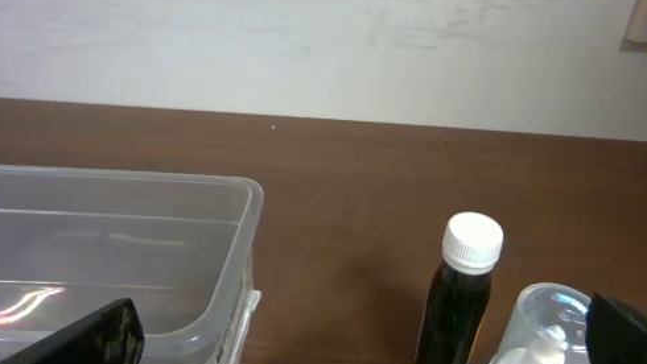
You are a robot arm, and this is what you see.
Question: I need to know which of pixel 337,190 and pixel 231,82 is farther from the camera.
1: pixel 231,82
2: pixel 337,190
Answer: 1

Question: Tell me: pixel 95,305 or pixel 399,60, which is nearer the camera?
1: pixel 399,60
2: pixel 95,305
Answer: 2

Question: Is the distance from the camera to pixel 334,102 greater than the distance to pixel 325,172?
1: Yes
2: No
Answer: 1

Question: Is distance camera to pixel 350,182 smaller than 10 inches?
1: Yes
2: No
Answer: 2

